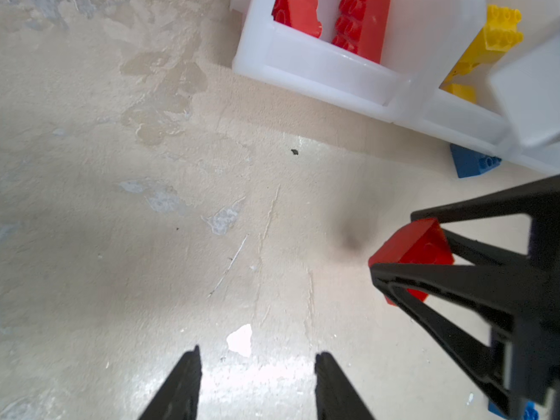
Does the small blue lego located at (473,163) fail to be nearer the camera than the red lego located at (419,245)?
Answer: yes
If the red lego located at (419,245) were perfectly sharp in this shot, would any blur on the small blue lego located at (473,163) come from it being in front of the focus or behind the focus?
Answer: behind the focus
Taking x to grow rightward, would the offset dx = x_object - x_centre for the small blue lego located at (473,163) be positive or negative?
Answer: positive
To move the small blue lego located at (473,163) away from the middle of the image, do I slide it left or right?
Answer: right
